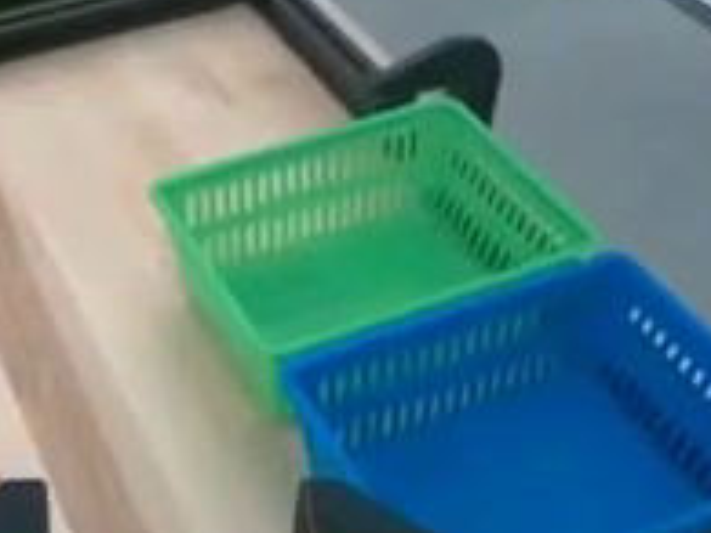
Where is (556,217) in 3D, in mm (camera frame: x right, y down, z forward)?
(78, -20, 523)

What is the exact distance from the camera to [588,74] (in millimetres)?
2263

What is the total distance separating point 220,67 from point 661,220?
4.595 ft

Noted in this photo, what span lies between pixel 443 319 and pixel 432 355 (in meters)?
0.02

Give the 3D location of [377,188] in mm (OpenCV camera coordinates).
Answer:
(7, -36, 573)

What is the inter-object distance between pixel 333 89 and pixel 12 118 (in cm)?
17.5

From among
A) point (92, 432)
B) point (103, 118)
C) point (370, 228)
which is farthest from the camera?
point (103, 118)

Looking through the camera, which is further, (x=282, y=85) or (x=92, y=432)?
(x=282, y=85)

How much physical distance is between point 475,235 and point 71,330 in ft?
0.62

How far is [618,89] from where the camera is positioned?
2.23 meters

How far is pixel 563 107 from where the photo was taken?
2.18 m

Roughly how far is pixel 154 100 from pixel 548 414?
0.910 ft

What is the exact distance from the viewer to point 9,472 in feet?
1.49

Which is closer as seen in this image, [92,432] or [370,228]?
[92,432]

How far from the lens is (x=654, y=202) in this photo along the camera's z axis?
2.00 meters

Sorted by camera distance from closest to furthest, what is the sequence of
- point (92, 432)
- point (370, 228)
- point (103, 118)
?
point (92, 432)
point (370, 228)
point (103, 118)

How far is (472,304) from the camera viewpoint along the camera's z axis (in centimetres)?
47.1

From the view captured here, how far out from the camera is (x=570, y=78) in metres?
2.25

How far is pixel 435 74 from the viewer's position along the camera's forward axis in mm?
627

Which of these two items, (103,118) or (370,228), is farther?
(103,118)

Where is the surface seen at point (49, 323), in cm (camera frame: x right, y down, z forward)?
(-13.6, 2.5, 51.8)

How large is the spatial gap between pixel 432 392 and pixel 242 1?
13.04 inches

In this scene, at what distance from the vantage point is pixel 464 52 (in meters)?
0.63
